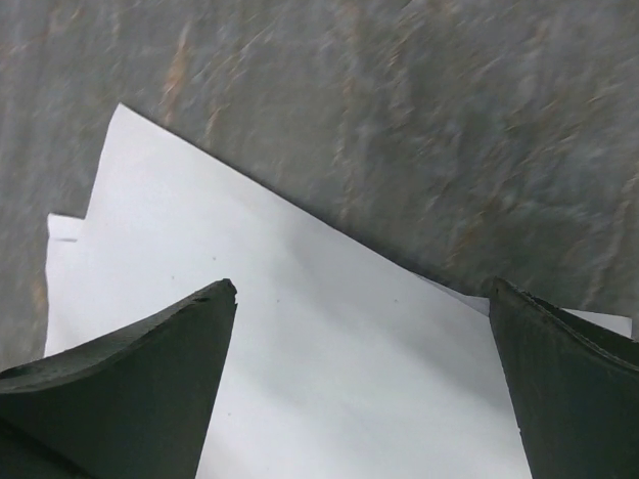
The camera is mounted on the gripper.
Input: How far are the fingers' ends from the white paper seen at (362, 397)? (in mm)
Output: The gap between the jaw tips and the white paper seen at (362, 397) is about 53 mm.
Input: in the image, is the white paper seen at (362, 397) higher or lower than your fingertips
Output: In the image, the white paper seen at (362, 397) appears lower than the fingertips.
